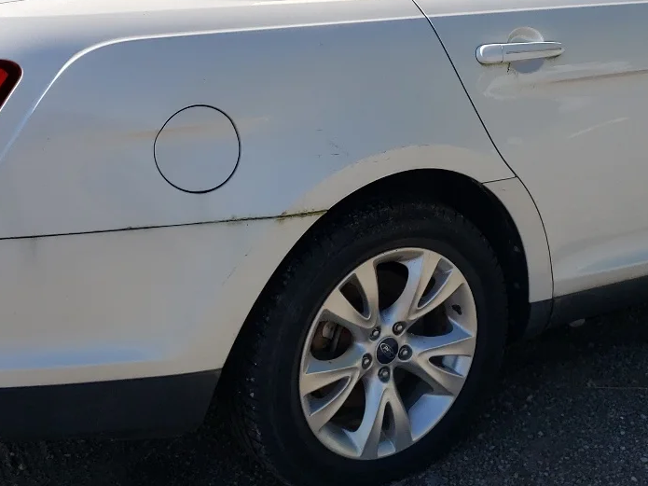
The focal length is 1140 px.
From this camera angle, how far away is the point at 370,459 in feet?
9.82

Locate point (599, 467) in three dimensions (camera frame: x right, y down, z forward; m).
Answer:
(0.77, 0.62, 3.18)

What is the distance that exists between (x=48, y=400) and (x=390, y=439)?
938 millimetres

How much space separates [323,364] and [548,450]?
0.82 metres

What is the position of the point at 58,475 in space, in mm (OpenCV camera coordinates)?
(-709, 618, 3151)

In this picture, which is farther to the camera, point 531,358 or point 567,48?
point 531,358

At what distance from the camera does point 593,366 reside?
374 centimetres

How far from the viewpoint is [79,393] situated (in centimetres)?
254

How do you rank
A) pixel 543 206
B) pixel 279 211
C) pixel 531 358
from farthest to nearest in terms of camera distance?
pixel 531 358
pixel 543 206
pixel 279 211

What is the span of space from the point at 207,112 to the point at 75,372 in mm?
627

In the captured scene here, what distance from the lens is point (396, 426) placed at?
302cm

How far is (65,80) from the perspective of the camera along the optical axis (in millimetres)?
2348

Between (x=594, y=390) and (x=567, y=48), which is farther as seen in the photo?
(x=594, y=390)

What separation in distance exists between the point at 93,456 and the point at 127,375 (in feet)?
2.54

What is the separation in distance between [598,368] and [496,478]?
0.77 metres

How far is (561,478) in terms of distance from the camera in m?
3.13

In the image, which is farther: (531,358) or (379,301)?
(531,358)

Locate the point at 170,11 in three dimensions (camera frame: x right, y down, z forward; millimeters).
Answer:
(-340, -514, 2512)

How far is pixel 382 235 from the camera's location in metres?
2.77

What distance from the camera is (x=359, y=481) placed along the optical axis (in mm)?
3000

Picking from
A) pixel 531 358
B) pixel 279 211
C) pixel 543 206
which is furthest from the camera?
pixel 531 358

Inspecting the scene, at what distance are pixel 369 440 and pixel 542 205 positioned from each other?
0.77m

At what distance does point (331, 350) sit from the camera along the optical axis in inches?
115
